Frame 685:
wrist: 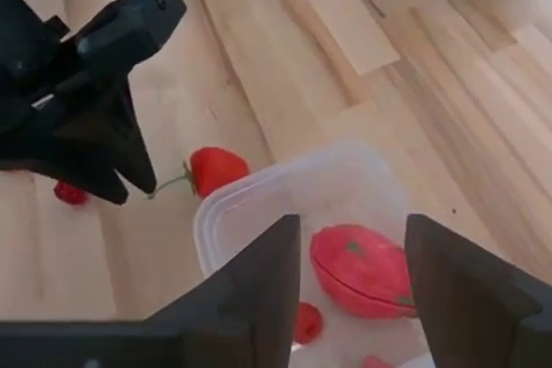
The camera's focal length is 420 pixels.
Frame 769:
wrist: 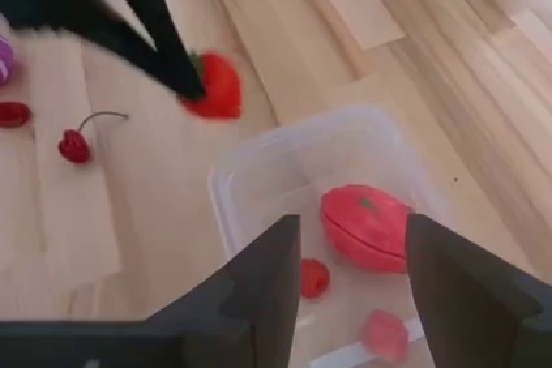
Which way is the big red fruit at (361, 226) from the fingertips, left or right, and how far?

1.4 centimeters to the right to line up with the big red fruit at (361, 226).

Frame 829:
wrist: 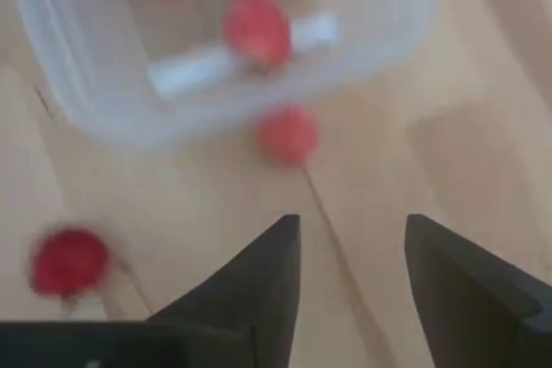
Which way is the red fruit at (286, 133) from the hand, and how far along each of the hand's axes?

Move the gripper 2.3 centimeters to the left, 0.6 centimeters up and 6.1 centimeters forward.

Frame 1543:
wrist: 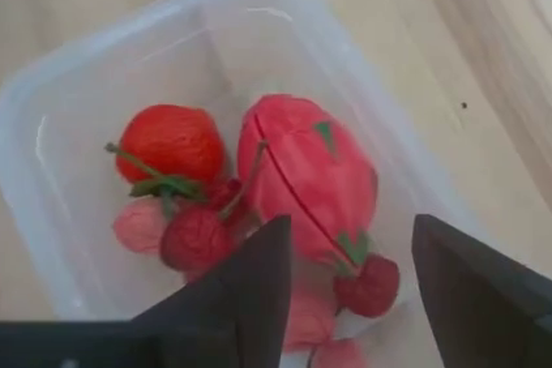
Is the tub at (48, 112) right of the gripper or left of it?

It's left for the tub at (48, 112).

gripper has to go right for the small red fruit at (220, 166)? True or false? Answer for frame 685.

False

